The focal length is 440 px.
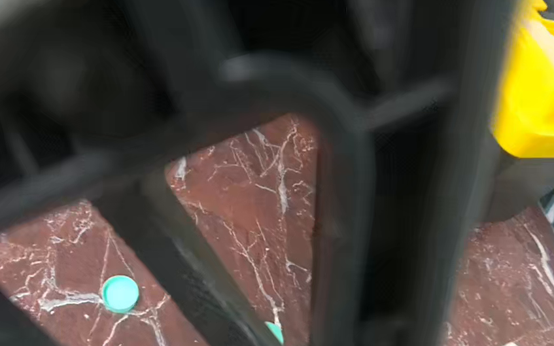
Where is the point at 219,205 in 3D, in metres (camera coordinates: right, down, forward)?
(-0.055, 0.030, 0.412)

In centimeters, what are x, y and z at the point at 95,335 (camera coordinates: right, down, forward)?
(-13.4, 11.1, 30.4)

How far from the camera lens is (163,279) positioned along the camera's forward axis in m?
0.09

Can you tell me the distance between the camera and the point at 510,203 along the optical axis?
18.98 inches

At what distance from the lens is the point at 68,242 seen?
1.113 feet

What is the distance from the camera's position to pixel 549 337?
0.46 metres

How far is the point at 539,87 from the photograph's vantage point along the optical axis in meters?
0.37

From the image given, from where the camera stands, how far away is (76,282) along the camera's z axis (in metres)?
0.32

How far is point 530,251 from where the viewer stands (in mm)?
526

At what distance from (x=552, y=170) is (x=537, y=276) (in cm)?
13.8

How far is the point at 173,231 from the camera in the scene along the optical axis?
87 millimetres

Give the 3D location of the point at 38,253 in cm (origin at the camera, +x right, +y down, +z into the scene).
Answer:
(-18.4, 5.8, 32.6)

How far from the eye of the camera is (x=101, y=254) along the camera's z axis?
34.3cm
